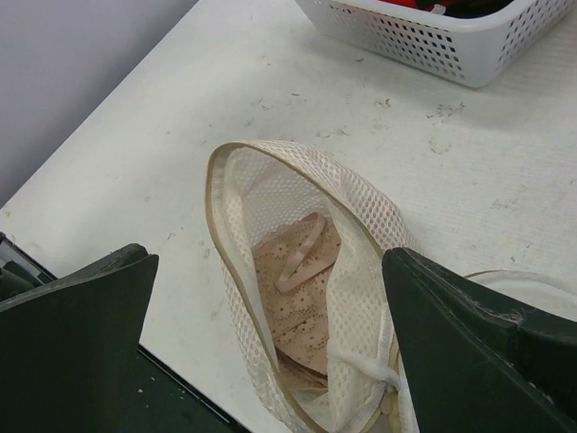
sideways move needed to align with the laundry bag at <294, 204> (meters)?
right by 0.019 m
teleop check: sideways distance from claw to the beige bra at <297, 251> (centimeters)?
right by 2.1 cm
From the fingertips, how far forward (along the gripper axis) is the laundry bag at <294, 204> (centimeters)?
about 14.6 cm
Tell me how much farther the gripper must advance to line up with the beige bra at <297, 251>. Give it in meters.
about 0.105 m
